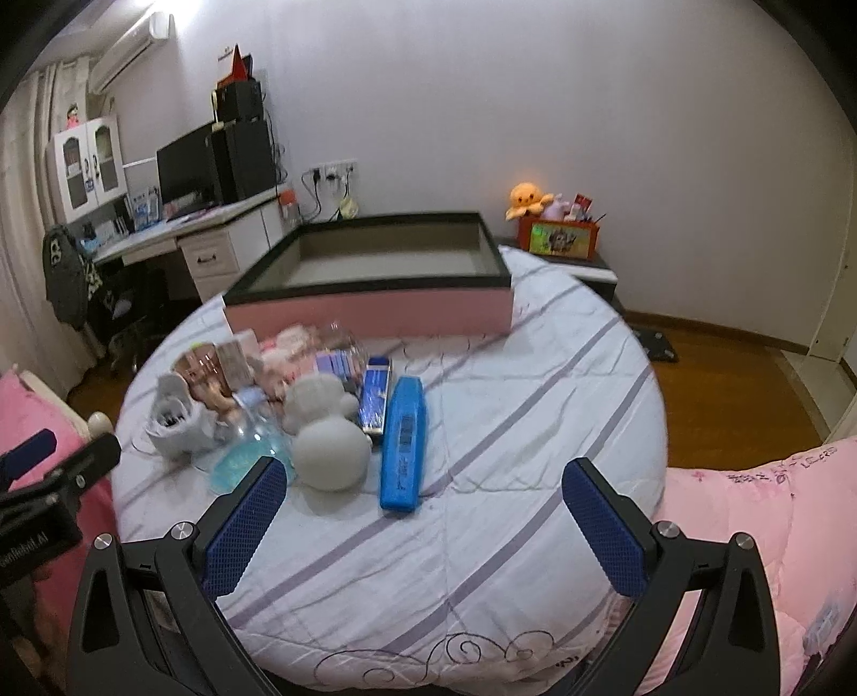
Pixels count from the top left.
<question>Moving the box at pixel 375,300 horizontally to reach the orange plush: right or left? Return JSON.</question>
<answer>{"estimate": "right"}</answer>
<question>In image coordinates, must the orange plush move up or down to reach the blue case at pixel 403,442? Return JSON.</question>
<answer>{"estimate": "down"}</answer>
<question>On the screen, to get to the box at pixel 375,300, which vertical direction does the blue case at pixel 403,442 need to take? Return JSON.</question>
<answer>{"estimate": "up"}</answer>
